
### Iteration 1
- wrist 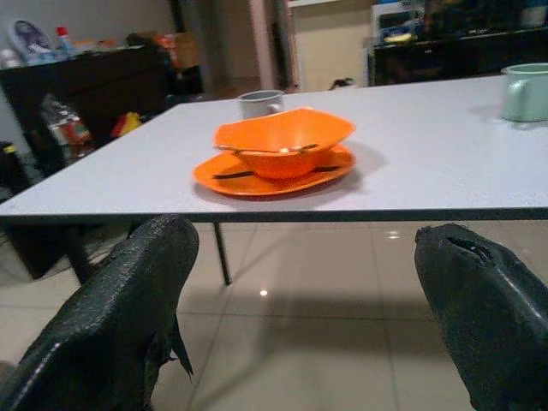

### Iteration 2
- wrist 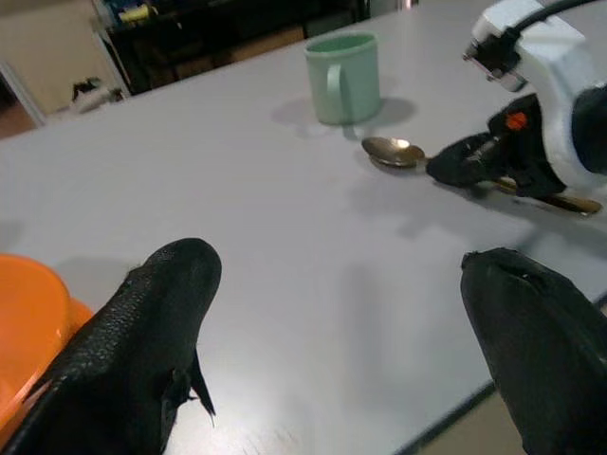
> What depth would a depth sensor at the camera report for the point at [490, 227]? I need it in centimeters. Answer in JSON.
{"value_cm": 25.2}
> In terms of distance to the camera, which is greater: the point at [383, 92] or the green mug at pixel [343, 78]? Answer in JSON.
{"value": "point at [383, 92]"}
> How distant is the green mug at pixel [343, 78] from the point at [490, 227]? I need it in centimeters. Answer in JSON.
{"value_cm": 22.2}
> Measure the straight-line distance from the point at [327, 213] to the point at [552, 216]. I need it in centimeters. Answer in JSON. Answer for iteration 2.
{"value_cm": 15.3}
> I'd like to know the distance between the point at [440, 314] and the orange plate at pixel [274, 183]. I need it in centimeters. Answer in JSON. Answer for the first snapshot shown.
{"value_cm": 36.6}
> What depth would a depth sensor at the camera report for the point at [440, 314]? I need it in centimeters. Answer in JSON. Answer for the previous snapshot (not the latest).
{"value_cm": 8.5}
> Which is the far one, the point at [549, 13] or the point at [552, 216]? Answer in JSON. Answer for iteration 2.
{"value": "point at [552, 216]"}
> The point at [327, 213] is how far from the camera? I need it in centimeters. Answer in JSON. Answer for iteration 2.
{"value_cm": 30.5}
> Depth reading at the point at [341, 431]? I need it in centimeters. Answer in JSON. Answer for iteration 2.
{"value_cm": 17.7}
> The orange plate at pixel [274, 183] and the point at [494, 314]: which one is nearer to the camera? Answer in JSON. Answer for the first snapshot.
{"value": "point at [494, 314]"}
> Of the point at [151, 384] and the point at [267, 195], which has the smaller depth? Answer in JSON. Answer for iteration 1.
{"value": "point at [151, 384]"}
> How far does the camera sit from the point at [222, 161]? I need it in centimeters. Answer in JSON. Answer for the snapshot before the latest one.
{"value_cm": 52.3}
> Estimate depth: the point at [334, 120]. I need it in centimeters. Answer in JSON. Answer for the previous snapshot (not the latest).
{"value_cm": 49.0}
